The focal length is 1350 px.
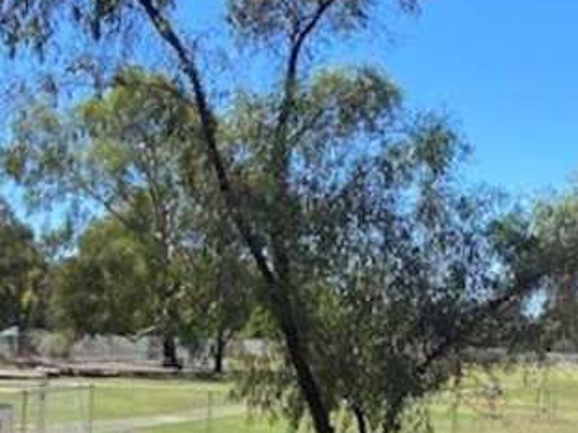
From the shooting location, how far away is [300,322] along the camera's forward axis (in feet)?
40.8

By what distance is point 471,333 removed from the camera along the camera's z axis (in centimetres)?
1286

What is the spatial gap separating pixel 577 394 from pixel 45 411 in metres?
42.0

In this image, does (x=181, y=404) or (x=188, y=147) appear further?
(x=181, y=404)

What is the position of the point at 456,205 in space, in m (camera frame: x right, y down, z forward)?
(1.58, -0.11, 12.67)

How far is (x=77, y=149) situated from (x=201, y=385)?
1565cm

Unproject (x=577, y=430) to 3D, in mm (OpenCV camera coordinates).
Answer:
(9638, 7180, 44404)

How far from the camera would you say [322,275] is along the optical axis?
12.4 meters

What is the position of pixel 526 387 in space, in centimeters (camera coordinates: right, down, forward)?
(252, 182, 1412)

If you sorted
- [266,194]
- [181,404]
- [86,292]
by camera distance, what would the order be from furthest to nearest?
1. [86,292]
2. [181,404]
3. [266,194]

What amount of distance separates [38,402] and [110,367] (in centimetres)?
5502

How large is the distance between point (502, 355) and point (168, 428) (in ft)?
86.3

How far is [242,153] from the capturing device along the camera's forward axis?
12.4m

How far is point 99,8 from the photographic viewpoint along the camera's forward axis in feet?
26.3

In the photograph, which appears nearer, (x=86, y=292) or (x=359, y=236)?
(x=359, y=236)

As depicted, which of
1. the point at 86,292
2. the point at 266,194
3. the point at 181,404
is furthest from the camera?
the point at 86,292

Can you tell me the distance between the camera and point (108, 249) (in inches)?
3033

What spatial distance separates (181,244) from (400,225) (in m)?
2.09

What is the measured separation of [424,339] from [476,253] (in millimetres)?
956

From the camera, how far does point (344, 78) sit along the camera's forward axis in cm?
1237

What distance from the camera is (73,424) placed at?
101 feet

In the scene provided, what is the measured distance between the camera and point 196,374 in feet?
244

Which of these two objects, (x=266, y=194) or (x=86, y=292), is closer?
(x=266, y=194)
